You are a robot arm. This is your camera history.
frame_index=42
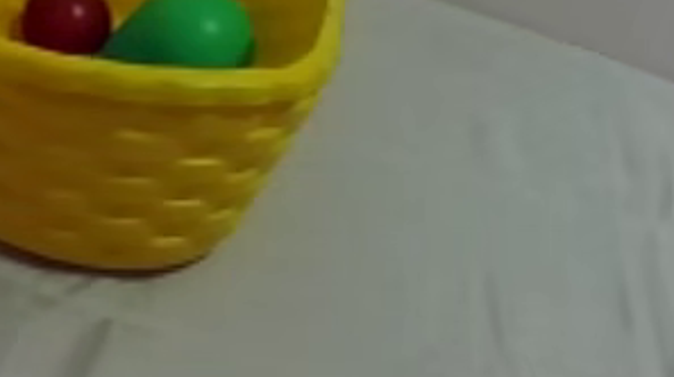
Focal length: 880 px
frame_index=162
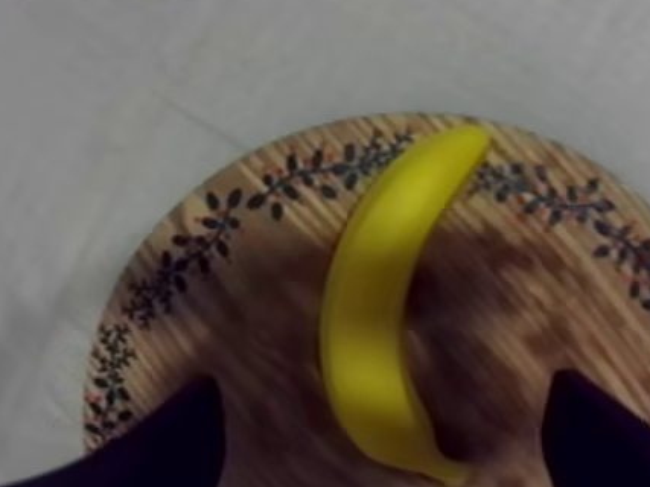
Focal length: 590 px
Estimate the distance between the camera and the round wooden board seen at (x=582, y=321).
0.262 m
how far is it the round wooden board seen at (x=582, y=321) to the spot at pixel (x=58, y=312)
0.281 m
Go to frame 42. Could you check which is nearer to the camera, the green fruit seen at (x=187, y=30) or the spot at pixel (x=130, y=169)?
the spot at pixel (x=130, y=169)
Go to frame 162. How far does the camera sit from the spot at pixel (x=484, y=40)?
0.274 m
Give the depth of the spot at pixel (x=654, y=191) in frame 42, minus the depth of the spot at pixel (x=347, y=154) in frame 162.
0.236 m
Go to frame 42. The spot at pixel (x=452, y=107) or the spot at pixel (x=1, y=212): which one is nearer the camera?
the spot at pixel (x=1, y=212)
